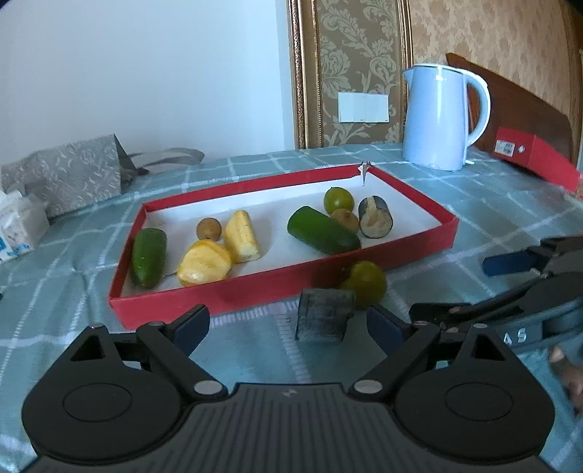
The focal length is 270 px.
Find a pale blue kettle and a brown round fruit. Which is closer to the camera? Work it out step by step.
Pale blue kettle: pixel (436, 140), depth ≈ 49.0 cm
Brown round fruit: pixel (345, 217), depth ≈ 26.4 cm
Comparison: 26.4 < 49.0
Answer: brown round fruit
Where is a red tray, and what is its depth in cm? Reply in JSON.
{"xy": [237, 293], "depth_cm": 18.6}
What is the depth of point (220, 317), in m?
0.195
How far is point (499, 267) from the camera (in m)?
0.198
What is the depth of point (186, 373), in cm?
6.5
